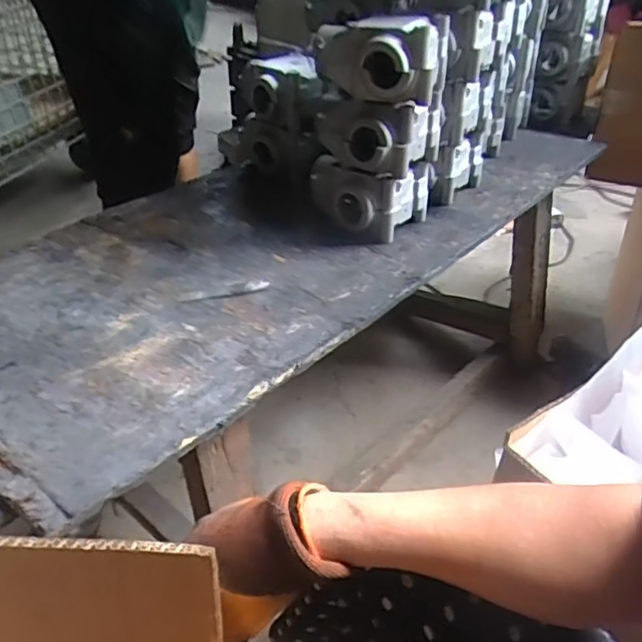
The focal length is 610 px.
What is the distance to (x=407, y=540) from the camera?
0.36 metres

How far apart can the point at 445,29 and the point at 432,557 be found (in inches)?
25.04

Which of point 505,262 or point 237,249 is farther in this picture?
point 505,262

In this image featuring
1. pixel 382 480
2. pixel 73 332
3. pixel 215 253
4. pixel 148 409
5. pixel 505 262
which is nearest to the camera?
pixel 148 409

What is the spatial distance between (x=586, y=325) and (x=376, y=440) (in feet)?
2.36

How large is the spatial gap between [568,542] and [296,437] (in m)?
0.83

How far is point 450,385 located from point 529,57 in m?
0.64

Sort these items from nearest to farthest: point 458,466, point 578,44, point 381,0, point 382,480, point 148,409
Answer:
point 148,409 < point 381,0 < point 382,480 < point 458,466 < point 578,44

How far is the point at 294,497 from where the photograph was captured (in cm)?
37.3

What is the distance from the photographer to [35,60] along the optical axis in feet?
5.94

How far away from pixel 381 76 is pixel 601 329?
1076 millimetres

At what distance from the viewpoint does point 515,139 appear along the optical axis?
3.798 ft

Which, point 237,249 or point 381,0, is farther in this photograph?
point 381,0

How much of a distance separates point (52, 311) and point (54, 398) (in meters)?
0.15

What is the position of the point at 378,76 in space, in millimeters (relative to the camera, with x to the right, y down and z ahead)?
(66, -278, 689)

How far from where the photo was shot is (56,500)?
17.57 inches

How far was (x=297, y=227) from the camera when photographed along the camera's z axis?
821 mm

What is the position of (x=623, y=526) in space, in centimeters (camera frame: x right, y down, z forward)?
(17.2, 11.7, 34.6)

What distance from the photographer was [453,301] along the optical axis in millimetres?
1420

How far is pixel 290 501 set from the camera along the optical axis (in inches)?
14.49

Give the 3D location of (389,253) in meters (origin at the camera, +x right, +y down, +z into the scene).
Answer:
(0.088, -0.086, 0.776)

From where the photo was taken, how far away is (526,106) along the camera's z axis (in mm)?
1193

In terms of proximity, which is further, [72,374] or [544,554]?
[72,374]
